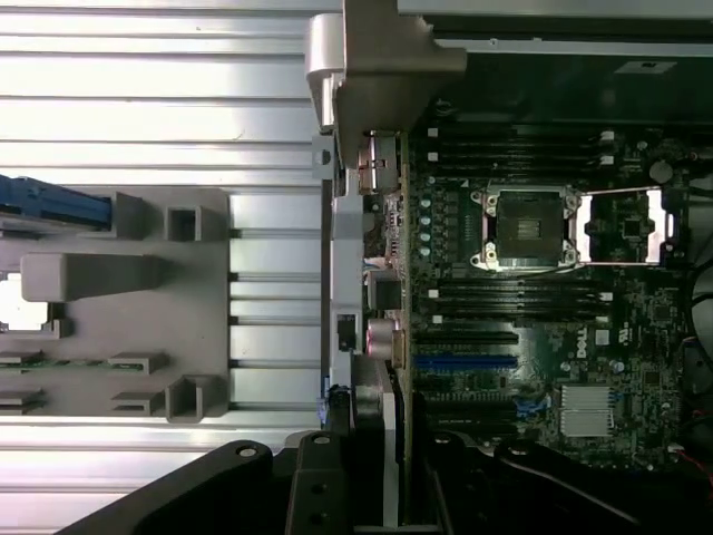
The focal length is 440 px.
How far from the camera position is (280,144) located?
398 mm

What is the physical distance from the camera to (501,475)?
3.87 inches

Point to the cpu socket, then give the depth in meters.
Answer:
(533, 229), 0.378 meters

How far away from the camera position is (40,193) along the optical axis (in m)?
0.276

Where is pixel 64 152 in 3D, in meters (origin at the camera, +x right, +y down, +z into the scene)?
(-0.269, -0.111, 0.400)

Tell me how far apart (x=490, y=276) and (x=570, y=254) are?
0.070 meters

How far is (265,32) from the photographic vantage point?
39.5 centimetres

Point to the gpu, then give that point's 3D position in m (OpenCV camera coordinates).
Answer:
(391, 451), at (0.009, 0.046, 0.111)

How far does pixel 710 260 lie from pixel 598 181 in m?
0.109

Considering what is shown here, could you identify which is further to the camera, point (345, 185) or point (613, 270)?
point (613, 270)

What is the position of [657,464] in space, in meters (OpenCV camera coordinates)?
(0.269, 0.171, 0.386)

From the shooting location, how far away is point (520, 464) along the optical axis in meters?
0.096

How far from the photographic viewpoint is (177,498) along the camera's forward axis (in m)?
0.081

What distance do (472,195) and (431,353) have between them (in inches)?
5.57

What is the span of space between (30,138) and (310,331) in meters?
0.313

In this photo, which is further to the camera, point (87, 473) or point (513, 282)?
point (87, 473)

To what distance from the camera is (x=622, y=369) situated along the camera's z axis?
0.376 meters

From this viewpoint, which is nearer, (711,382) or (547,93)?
(547,93)

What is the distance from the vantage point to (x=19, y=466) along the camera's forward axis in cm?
40.6
